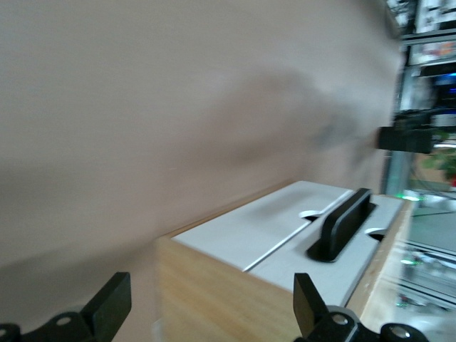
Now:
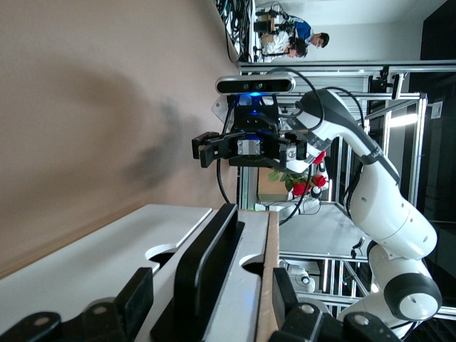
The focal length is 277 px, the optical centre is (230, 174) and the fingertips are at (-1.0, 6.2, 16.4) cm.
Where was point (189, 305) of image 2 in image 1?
[328, 243]
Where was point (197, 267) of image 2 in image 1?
[333, 225]
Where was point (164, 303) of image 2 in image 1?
[314, 241]
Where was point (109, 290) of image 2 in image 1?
[281, 229]
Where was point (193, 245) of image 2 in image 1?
[333, 212]
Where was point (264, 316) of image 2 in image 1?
[375, 261]
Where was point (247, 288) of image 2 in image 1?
[367, 246]
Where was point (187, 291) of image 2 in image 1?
[326, 236]
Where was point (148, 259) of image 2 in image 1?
[301, 218]
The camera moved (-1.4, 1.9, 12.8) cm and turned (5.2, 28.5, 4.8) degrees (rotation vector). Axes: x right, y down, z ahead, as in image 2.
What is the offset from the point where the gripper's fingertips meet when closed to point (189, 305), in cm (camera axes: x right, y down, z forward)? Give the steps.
In image 1: (328, 243)
Lens distortion: small
Without the rotation = (328, 243) rotated by (-5.2, -28.5, -4.8) degrees = (193, 264)
Shift in y = 264 − 305 = -41 px
Pixels from centre = 264 − 174 = 90 px
Depth = (focal length × move down − pixels from centre × move ahead) / shift = (277 × 1.9 − 90 × 12.8) / (-41) = (526.3 − 1152) / (-41) = -625.7 / (-41) = 15.3 cm
Right of the camera = (x − centre x) × depth / focal length = (189 − 230) × 15.3 / 277 = -2.3 cm
Down from the camera = (y − centre y) × depth / focal length = (305 − 174) × 15.3 / 277 = 7.2 cm
From the fingertips = (right, down, depth) − fingertips = (-2.3, 7.2, 15.3) − (-1.0, 6.2, 16.4) = (-1.3, 1.0, -1.1) cm
Between the fingers? yes
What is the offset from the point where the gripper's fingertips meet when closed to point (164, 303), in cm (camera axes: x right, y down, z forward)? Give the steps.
In image 1: (314, 241)
Lens distortion: small
Without the rotation = (314, 241) rotated by (-5.2, -28.5, -4.8) degrees = (180, 265)
Shift in y = 265 − 303 = -38 px
Pixels from centre = 265 − 174 = 91 px
Depth = (focal length × move down − pixels from centre × move ahead) / shift = (277 × 1.9 − 91 × 12.8) / (-38) = (526.3 − 1164.8) / (-38) = -638.5 / (-38) = 16.8 cm
Right of the camera = (x − centre x) × depth / focal length = (164 − 230) × 16.8 / 277 = -4.0 cm
Down from the camera = (y − centre y) × depth / focal length = (303 − 174) × 16.8 / 277 = 7.8 cm
From the fingertips = (right, down, depth) − fingertips = (-4.0, 7.8, 16.8) − (-1.0, 6.2, 16.4) = (-3.0, 1.6, 0.4) cm
Between the fingers? maybe
